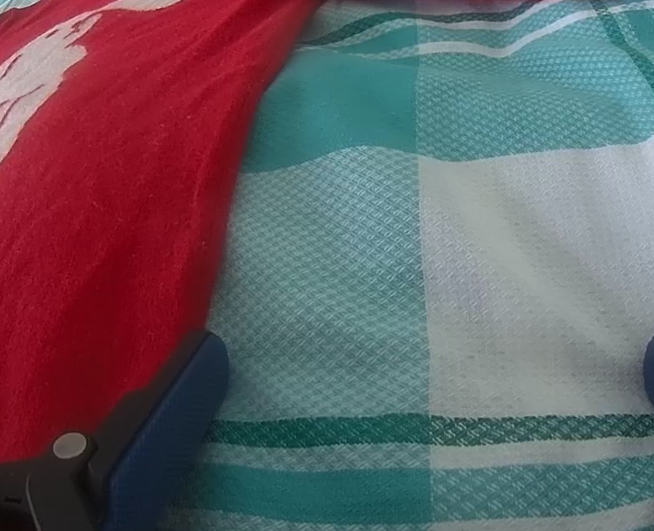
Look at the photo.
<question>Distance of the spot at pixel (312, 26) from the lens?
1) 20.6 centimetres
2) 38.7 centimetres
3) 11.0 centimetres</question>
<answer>1) 20.6 centimetres</answer>
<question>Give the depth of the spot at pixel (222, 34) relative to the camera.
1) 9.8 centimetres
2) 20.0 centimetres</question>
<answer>2) 20.0 centimetres</answer>
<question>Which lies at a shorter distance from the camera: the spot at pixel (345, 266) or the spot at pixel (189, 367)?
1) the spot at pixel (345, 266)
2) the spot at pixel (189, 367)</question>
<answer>2) the spot at pixel (189, 367)</answer>
